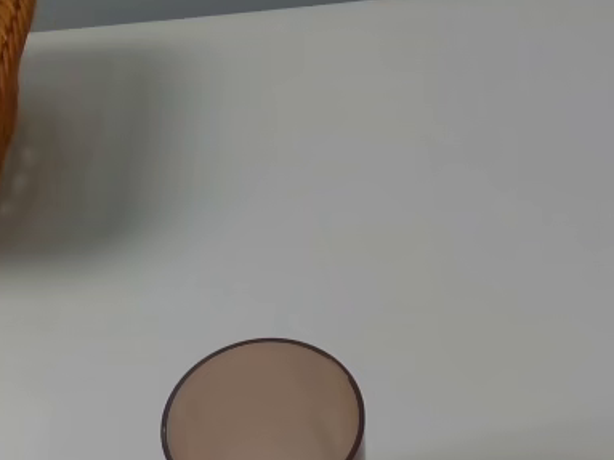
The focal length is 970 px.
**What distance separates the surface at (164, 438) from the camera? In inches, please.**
11.7 in

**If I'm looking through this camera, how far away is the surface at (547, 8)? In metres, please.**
0.619 m

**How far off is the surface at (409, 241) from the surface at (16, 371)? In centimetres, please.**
20.0 cm

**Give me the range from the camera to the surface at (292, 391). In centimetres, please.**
35.0 cm

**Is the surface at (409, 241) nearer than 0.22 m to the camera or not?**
no

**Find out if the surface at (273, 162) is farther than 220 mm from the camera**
yes

